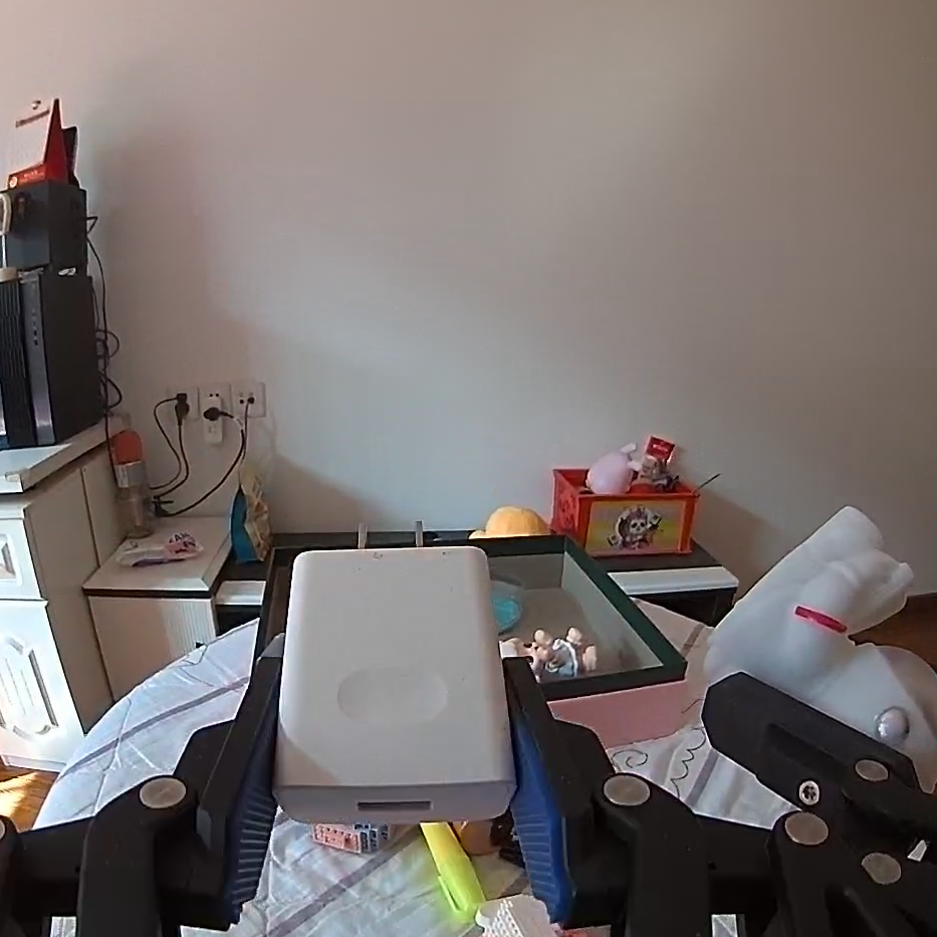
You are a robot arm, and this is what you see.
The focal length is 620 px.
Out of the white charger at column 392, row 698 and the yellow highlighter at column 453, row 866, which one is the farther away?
The more distant is the yellow highlighter.
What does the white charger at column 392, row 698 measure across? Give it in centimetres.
3.9 centimetres wide.
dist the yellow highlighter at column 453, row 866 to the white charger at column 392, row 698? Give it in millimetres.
They're about 222 millimetres apart.
